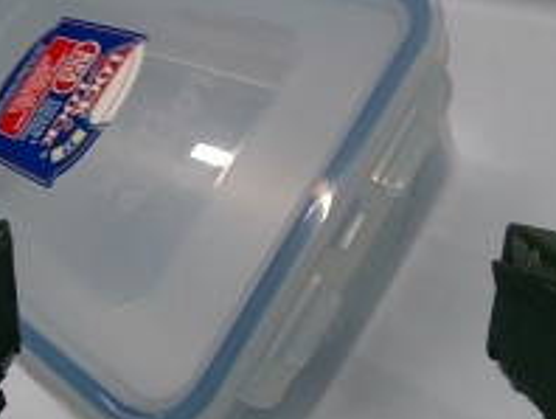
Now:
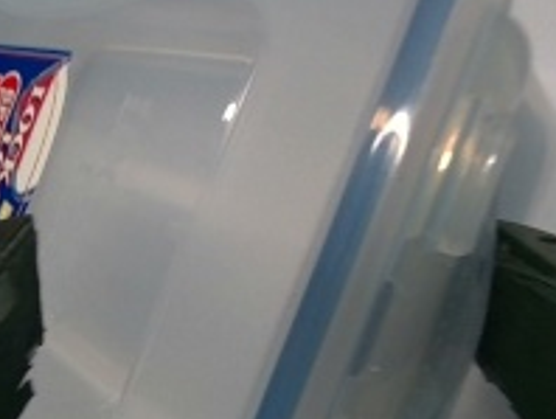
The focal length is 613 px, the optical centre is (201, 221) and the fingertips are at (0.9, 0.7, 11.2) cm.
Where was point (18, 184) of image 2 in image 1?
[93, 118]
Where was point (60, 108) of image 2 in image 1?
[135, 72]
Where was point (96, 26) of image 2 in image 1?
[169, 23]
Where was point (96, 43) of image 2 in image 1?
[168, 35]
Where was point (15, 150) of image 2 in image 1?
[91, 95]
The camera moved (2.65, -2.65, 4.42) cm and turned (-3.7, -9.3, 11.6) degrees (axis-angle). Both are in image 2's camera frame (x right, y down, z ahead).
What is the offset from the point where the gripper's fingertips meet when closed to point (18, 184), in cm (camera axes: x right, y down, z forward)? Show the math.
Match in image 1: (93, 118)
Lens distortion: small
With the camera's turn undone = (93, 118) rotated by (3.7, 9.3, -11.6) degrees = (170, 93)
Shift in x = 170 - 18 = 152 px
Pixels from centre = 170 - 201 = -31 px
Depth = (focal length × move right - pixels from centre × move ahead) / shift = (613 × 2.65 - (-31) × 4.42) / 152 = (1624.45 - (-137.02)) / 152 = 1761.47 / 152 = 11.6 cm
Right of the camera = (x - centre x) × depth / focal length = (18 - 201) × 11.6 / 613 = -3.5 cm
Down from the camera = (y - centre y) × depth / focal length = (184 - 221) × 11.6 / 613 = -0.7 cm
From the fingertips = (right, down, depth) - fingertips = (-3.5, -0.7, 11.6) - (0.9, 0.7, 11.2) = (-4.4, -1.4, 0.4) cm
Would closing now pinch that exact spot? maybe
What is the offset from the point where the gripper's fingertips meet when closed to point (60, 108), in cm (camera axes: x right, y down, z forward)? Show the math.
Match in image 1: (135, 72)
Lens distortion: small
With the camera's turn undone = (135, 72) rotated by (3.7, 9.3, -11.6) degrees = (201, 37)
Shift in x = 201 - 60 = 141 px
Pixels from centre = 201 - 201 = 0 px
Depth = (focal length × move right - pixels from centre × move ahead) / shift = (613 × 2.65 - 0 × 4.42) / 141 = (1624.45 - 0) / 141 = 1624.45 / 141 = 11.5 cm
Right of the camera = (x - centre x) × depth / focal length = (60 - 201) × 11.5 / 613 = -2.6 cm
Down from the camera = (y - centre y) × depth / focal length = (108 - 221) × 11.5 / 613 = -2.1 cm
From the fingertips = (right, down, depth) - fingertips = (-2.6, -2.1, 11.5) - (0.9, 0.7, 11.2) = (-3.5, -2.8, 0.3) cm
Would closing now pinch that exact spot? no
